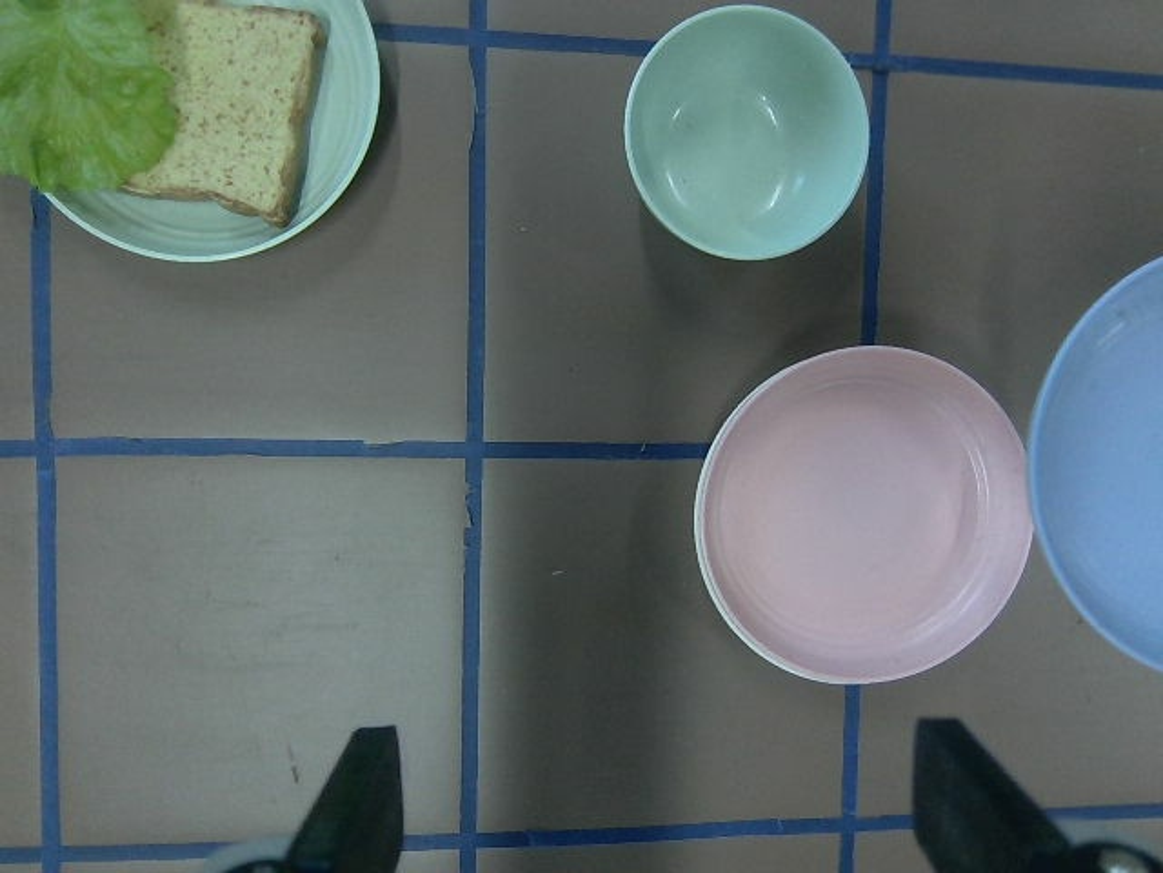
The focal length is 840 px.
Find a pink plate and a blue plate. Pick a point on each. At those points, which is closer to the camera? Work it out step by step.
Pink plate: pixel (865, 528), depth ≈ 52.6 cm
Blue plate: pixel (1096, 431), depth ≈ 39.6 cm
Compare the depths: 39.6 < 52.6
Closer: blue plate
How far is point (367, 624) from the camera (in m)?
0.507
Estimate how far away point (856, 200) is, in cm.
52.3
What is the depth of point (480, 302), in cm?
50.4
